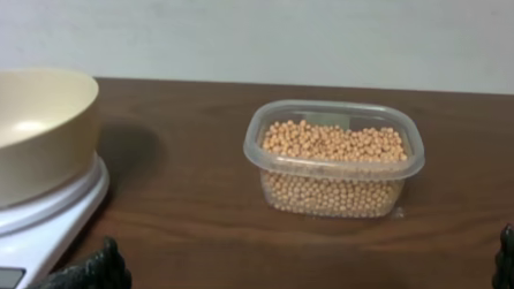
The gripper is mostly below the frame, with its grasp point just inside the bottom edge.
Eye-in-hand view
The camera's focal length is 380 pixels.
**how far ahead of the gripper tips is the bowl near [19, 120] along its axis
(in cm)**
In the pointing direction, the distance still to close between the jaws and the bowl near [19, 120] is 27.4 cm.

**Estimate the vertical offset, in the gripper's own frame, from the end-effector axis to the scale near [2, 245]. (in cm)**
The up/down offset of the scale near [2, 245] from the tool axis, in the end effector's frame, is 11.9 cm down.

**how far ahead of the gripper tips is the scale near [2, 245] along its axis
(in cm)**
In the pointing direction, the distance still to close between the jaws and the scale near [2, 245] is 15.0 cm.

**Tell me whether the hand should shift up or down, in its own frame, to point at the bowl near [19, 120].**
For pointing at the bowl near [19, 120], the required vertical shift in gripper coordinates is down.

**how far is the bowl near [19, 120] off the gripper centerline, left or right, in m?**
The TCP must translate sideways to align with the bowl near [19, 120], by 0.288 m left.

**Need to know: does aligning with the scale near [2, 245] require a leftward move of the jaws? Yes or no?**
yes

